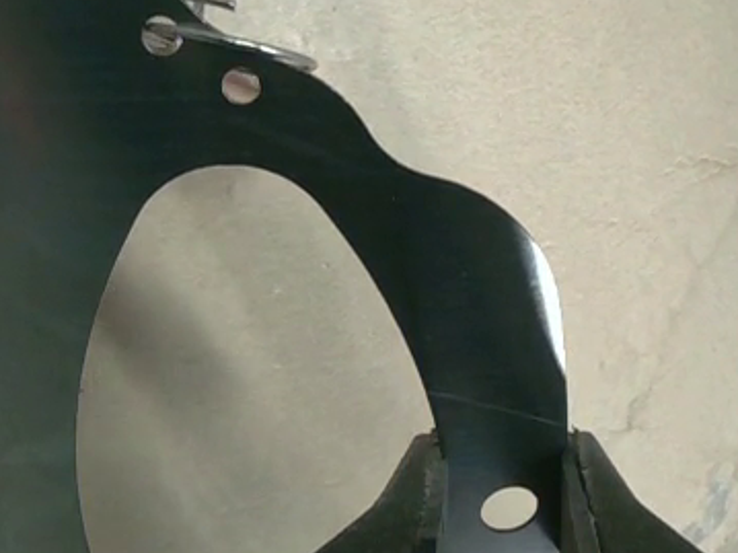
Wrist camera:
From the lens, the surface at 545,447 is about 12.6cm away.
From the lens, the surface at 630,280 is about 25.4cm away.
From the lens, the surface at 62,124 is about 10.6cm away.
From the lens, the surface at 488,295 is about 11.5cm away.
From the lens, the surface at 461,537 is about 9.7cm away.
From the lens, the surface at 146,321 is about 17.5cm away.
